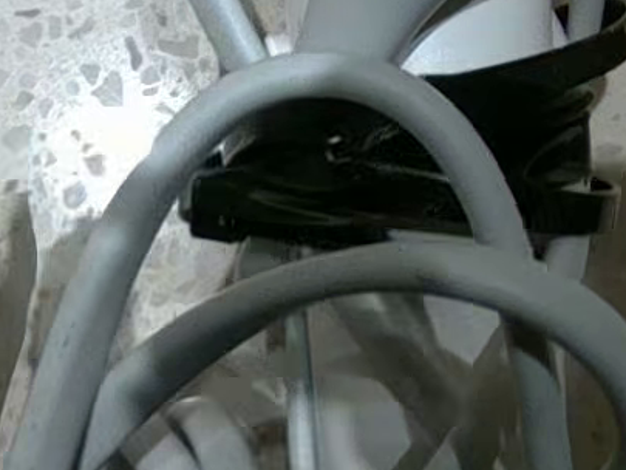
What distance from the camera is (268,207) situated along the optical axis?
0.116m

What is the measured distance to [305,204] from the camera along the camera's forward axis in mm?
114

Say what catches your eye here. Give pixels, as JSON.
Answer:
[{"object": "black strap", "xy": [402, 183]}]

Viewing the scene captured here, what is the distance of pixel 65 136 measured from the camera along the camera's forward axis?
157 millimetres

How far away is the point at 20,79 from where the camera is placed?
6.18 inches

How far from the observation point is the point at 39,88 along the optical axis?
0.157m

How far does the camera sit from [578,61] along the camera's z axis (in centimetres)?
11.5
